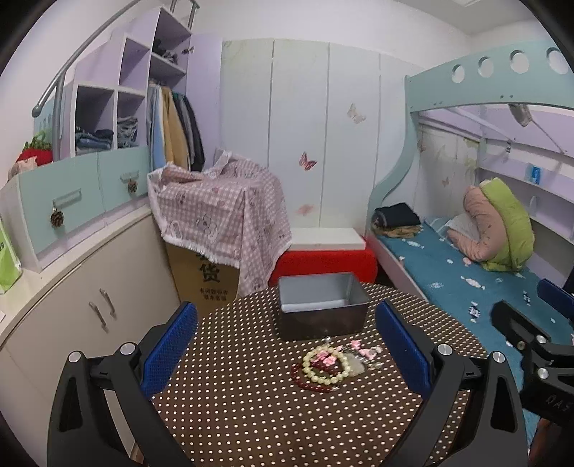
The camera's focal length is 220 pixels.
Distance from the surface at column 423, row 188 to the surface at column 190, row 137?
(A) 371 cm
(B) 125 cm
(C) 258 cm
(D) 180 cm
(D) 180 cm
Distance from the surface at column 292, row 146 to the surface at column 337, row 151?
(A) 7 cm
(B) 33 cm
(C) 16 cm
(B) 33 cm
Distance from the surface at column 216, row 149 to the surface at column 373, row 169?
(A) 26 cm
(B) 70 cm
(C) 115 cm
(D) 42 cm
(C) 115 cm
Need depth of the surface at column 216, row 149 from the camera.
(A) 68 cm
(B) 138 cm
(B) 138 cm
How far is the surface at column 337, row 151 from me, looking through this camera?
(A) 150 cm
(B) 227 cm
(A) 150 cm
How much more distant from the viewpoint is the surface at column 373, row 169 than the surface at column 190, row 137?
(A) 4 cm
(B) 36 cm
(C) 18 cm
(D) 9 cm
(B) 36 cm
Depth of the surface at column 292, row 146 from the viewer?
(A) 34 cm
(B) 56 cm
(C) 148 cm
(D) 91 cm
(C) 148 cm
